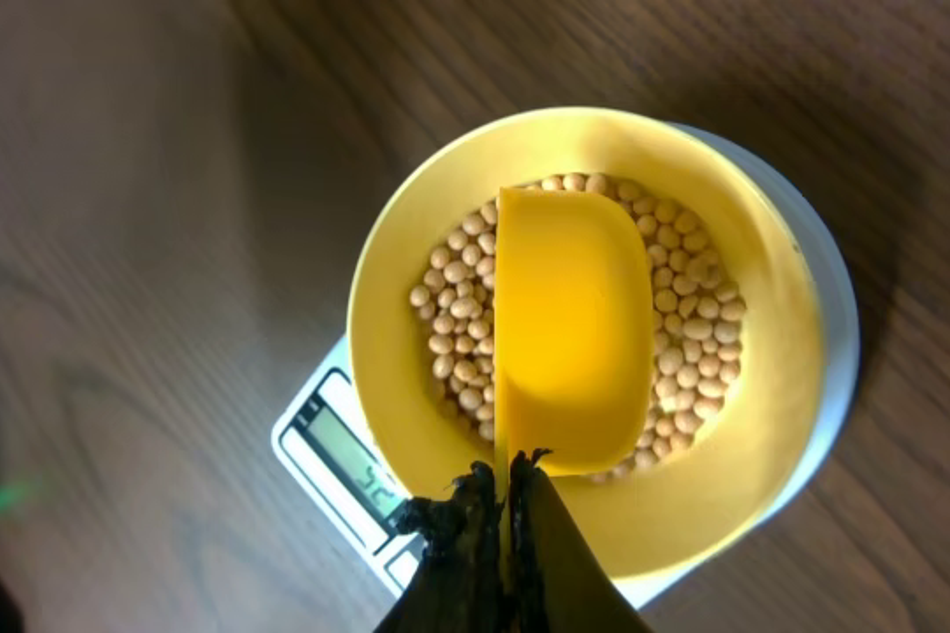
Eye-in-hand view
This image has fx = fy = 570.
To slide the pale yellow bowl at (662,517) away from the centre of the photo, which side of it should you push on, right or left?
left
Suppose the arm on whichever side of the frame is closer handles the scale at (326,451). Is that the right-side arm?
no
